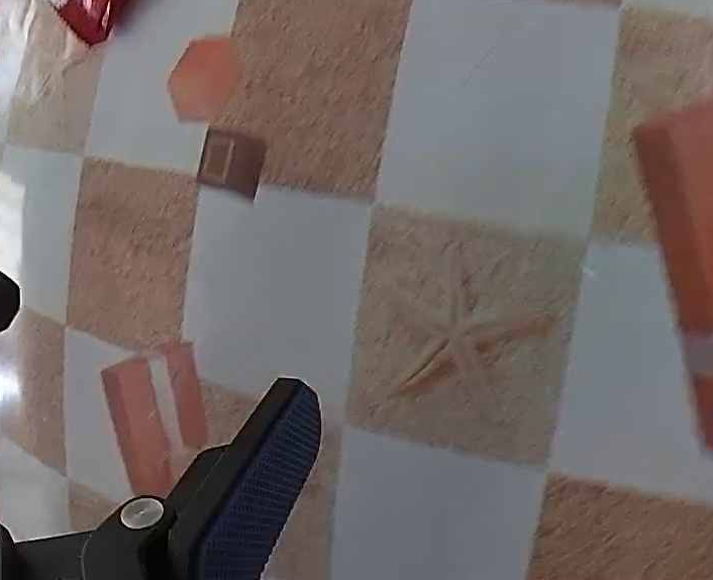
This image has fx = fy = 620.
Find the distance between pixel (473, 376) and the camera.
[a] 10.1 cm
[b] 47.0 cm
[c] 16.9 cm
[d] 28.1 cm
[c] 16.9 cm
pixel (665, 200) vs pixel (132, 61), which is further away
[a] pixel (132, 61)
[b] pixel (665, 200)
[a] pixel (132, 61)
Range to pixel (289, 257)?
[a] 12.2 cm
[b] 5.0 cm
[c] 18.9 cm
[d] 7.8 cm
[c] 18.9 cm
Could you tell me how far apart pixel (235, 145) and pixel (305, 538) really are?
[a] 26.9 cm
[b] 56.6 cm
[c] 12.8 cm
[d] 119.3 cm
[c] 12.8 cm
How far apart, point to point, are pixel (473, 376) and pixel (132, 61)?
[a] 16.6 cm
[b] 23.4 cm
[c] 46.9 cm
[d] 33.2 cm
[a] 16.6 cm
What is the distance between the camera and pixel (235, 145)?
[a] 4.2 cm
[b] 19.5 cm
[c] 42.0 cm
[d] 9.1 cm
[b] 19.5 cm
